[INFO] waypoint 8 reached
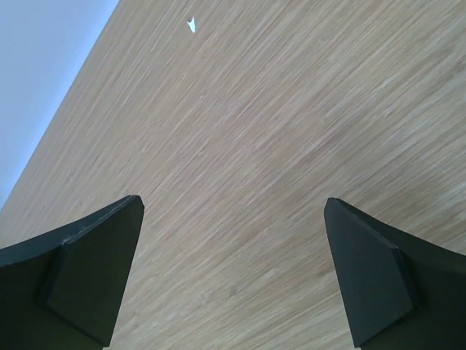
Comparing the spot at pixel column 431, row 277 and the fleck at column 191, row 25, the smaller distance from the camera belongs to the spot at pixel column 431, row 277.
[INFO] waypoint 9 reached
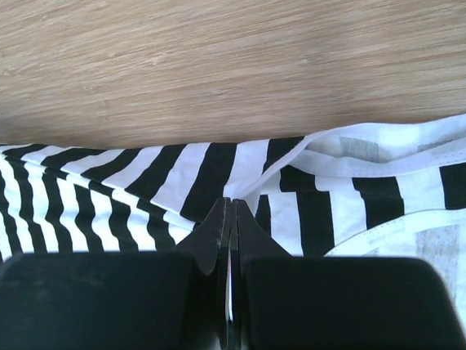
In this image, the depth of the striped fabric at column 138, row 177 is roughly 0.224 meters.
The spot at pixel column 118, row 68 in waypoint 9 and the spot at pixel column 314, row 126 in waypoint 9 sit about 0.146 meters from each other.
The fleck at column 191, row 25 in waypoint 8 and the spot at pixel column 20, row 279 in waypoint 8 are 0.329 meters apart.
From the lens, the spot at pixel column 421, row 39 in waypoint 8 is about 0.186 meters away.
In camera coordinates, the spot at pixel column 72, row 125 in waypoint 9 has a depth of 0.260 meters.
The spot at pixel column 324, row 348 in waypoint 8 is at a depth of 0.199 meters.
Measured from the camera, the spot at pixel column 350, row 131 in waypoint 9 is 0.172 meters away.
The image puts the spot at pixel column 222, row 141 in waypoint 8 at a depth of 0.285 meters.
